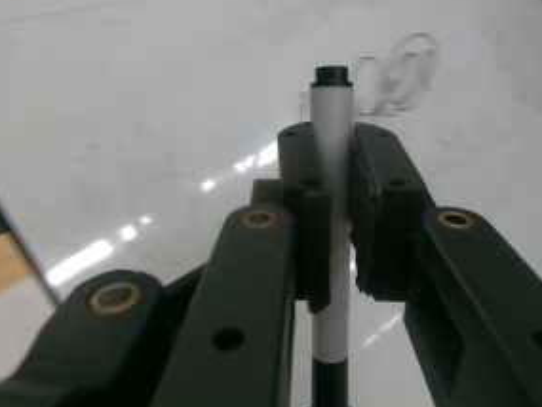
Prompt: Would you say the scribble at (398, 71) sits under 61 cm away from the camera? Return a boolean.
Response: true

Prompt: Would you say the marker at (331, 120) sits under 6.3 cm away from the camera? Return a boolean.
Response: false

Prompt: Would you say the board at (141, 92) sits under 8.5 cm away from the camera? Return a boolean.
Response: false

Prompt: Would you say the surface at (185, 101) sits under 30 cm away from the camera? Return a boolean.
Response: true

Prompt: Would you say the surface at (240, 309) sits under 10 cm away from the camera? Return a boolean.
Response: true

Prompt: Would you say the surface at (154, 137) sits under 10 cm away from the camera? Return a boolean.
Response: false

